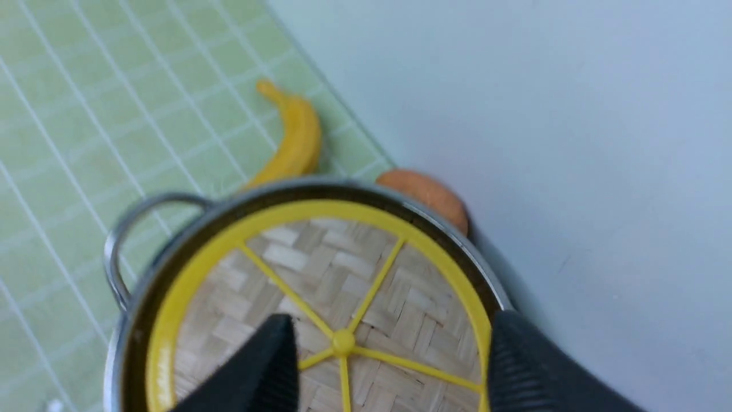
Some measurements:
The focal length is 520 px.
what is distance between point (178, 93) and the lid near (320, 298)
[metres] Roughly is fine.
0.27 metres
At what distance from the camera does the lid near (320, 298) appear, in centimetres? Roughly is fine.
34 centimetres
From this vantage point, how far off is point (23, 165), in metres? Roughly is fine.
0.44 metres
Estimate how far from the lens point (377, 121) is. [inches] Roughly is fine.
19 inches
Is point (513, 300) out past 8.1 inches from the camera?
yep
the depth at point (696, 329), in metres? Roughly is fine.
0.31 metres
